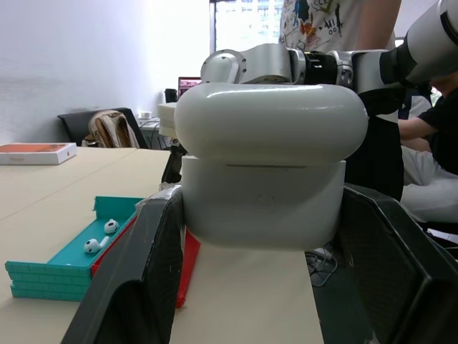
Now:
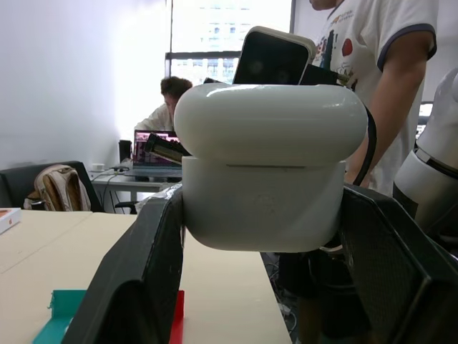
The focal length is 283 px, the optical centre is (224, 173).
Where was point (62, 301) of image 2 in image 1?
[103, 205]
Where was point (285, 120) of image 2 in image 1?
moved
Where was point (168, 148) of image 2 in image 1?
moved
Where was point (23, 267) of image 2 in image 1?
[77, 186]
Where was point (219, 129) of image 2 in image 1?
moved
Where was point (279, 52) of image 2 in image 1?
out of view
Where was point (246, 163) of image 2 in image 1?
on the gripper
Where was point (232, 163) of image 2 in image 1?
on the gripper
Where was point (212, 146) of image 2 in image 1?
on the gripper
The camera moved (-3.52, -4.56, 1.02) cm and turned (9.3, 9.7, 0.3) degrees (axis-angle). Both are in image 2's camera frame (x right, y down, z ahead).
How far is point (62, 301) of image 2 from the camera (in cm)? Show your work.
Match in image 1: (103, 205)
Lens distortion: small
Corrected for the turn = (103, 205) rotated by (-9.3, -9.7, -0.3) degrees = (36, 259)
Parallax in y = 259 - 301 = -42 px
Pixels from centre = 259 - 173 = 86 px
Depth = (focal length × move down - pixels from centre × move ahead) / parallax = (283 × (-4.56) - 86 × 1.02) / (-42) = (-1290.48 - 87.72) / (-42) = -1378.2 / (-42) = 32.8 cm
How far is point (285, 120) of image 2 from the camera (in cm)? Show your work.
Match in image 1: it moved, so can't triangulate
Depth by eye ≈ 7.2 cm
